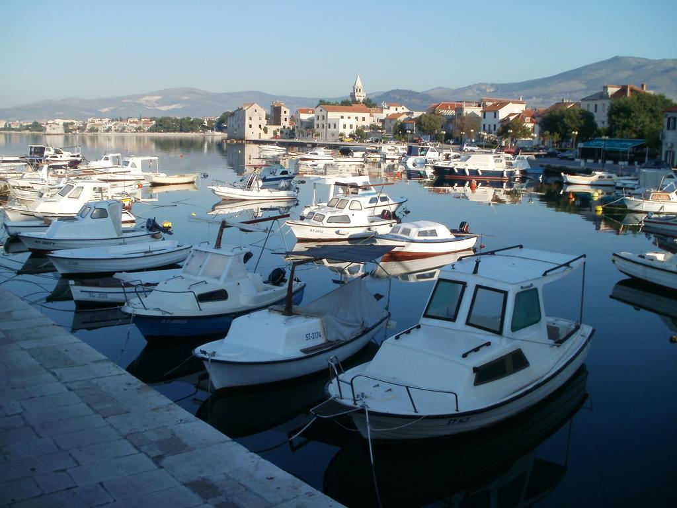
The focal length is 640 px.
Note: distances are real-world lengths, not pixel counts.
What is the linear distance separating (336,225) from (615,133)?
58.7m

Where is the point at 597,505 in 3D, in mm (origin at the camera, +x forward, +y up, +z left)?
(9117, -3586, -3700)

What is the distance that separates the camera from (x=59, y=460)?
755 cm

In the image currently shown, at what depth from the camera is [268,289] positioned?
16406mm

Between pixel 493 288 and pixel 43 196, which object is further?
pixel 43 196

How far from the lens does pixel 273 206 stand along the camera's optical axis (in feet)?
137

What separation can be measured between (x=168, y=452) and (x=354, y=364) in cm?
655

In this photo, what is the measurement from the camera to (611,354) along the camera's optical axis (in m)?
15.0

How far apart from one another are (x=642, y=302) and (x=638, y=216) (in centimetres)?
2082

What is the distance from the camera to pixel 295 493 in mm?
7098

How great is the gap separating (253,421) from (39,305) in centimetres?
984

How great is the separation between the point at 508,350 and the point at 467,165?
53477mm

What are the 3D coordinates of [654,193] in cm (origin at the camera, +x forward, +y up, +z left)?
(3806, 360, -1883)

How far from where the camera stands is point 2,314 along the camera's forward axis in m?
13.4

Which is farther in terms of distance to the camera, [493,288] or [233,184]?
[233,184]

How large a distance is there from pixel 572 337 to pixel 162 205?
30444 millimetres

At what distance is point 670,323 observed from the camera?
58.2ft

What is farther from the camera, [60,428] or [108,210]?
[108,210]

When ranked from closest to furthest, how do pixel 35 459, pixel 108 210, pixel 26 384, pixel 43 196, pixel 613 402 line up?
1. pixel 35 459
2. pixel 26 384
3. pixel 613 402
4. pixel 108 210
5. pixel 43 196

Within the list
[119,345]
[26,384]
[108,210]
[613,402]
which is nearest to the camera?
[26,384]

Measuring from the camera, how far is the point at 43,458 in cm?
759

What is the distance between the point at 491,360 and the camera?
10195mm

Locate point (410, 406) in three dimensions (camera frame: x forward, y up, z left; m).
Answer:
(9.64, -2.30, -1.09)
